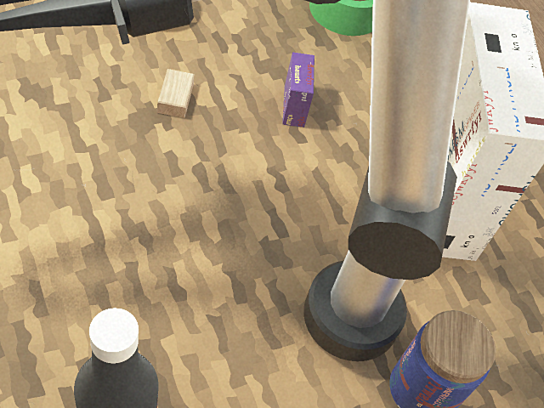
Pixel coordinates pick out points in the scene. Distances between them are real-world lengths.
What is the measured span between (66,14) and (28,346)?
30.7cm

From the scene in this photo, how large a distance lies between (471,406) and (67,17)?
1.660 feet

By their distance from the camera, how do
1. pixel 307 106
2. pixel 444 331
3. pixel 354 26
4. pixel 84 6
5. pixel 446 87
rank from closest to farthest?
1. pixel 446 87
2. pixel 84 6
3. pixel 444 331
4. pixel 307 106
5. pixel 354 26

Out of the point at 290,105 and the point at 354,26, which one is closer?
the point at 290,105

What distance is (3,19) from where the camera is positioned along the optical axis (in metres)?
0.589

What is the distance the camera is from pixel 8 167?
2.685 ft

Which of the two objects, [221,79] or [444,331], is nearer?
[444,331]

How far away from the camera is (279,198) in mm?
847

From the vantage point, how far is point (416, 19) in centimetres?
44.1

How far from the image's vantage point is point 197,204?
82.6 cm

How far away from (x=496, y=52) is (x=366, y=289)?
10.24 inches

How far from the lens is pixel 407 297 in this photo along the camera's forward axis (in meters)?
0.798

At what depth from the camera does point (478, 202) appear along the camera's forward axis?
0.750 metres

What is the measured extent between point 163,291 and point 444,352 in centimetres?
27.9

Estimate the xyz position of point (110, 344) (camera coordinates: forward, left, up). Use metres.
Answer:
(0.475, 0.100, -0.087)

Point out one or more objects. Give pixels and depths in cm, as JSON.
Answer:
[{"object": "box", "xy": [298, 89], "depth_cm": 86.3}, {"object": "jar", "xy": [443, 362], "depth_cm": 63.9}]

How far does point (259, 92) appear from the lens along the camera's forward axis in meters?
0.935

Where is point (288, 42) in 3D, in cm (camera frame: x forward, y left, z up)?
(99.3, -2.1, 20.9)
